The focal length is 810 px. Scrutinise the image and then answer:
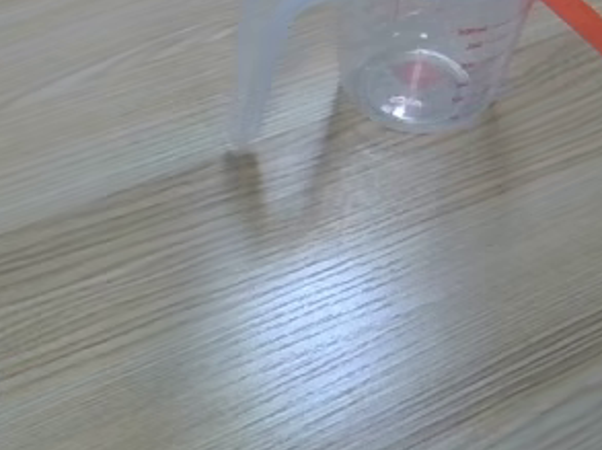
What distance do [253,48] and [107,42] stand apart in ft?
0.39

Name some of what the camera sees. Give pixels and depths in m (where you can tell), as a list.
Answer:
- wooden table (52, 235): 0.346 m
- empty clear measuring cup (424, 3)

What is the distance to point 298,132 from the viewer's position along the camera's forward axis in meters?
0.39

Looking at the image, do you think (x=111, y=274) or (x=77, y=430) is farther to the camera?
(x=111, y=274)

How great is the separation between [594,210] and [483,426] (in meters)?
0.12

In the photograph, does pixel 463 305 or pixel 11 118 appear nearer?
pixel 463 305

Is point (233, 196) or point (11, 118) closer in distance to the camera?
point (233, 196)

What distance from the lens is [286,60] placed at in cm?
42.1

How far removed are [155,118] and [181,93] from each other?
0.068ft

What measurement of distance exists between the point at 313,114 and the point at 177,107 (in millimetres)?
65

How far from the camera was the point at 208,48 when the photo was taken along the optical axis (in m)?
0.43

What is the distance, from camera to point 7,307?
12.65 inches

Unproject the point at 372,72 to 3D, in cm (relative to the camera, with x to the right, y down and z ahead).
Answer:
(3.1, -6.5, 36.8)

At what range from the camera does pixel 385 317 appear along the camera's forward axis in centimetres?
32.4

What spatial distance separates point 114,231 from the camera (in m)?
0.35

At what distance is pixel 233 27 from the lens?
439mm

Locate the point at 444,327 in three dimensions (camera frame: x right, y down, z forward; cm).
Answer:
(5.7, 4.1, 32.2)

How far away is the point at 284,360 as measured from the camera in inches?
12.20
